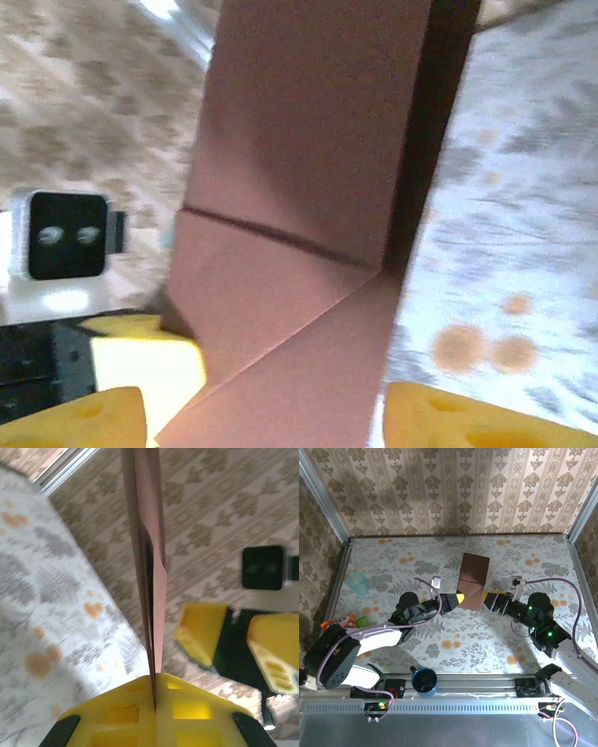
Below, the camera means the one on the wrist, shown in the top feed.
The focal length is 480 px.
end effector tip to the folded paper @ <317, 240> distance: 5.1 cm
